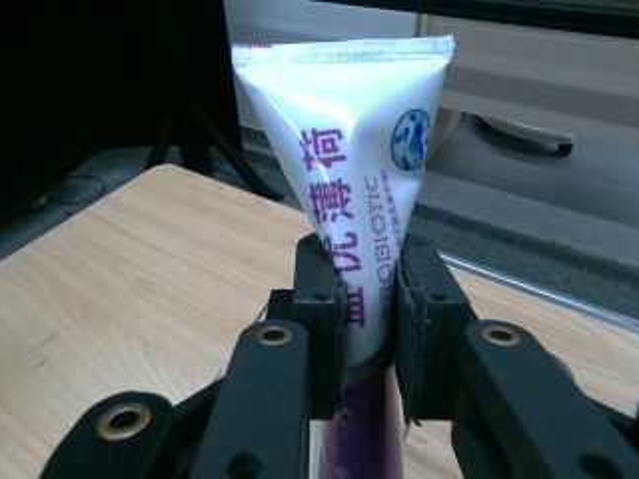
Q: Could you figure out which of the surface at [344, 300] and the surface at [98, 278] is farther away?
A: My answer is the surface at [98, 278].
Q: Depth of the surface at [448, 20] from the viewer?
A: It's 121.2 cm away.
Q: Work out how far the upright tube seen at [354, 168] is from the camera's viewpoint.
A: The camera is 8.2 cm from the upright tube seen at [354, 168].
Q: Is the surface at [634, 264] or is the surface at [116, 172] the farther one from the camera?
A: The surface at [116, 172] is the more distant one.
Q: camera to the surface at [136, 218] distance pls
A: Looks like 54.4 cm.
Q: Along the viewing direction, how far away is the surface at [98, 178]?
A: Roughly 175.7 cm.
